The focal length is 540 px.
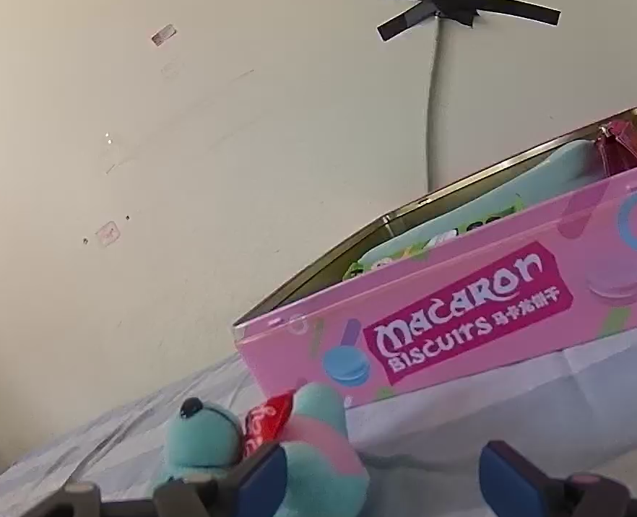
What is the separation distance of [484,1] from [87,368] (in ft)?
2.273

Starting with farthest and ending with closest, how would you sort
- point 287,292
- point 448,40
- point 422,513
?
1. point 448,40
2. point 287,292
3. point 422,513

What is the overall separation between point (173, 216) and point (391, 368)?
16.95 inches

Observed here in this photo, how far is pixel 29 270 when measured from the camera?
69.2cm

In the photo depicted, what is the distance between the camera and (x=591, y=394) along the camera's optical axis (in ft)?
0.608

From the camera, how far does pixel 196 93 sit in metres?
0.591

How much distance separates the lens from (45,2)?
0.593 m

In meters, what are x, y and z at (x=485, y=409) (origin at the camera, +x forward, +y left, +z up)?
(0.220, -0.073, -0.065)

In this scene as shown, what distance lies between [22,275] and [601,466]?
76.2cm

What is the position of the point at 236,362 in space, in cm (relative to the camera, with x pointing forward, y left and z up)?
(57.7, 9.1, -11.2)

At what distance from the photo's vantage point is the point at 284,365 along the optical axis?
0.307 m

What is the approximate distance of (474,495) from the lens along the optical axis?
0.171 meters

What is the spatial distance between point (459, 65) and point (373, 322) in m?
0.376

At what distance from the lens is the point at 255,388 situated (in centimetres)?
43.8

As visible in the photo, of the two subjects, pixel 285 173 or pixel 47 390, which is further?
pixel 47 390

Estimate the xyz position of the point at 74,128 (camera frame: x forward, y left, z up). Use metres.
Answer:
(0.628, 0.317, 0.174)

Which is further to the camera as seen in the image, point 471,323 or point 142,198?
point 142,198

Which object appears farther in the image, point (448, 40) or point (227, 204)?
point (227, 204)

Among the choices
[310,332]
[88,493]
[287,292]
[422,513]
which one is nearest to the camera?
[88,493]

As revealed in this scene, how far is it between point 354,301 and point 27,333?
65.1 centimetres

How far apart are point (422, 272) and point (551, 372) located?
2.97 inches

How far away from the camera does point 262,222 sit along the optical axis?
614mm

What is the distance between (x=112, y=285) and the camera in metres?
0.672
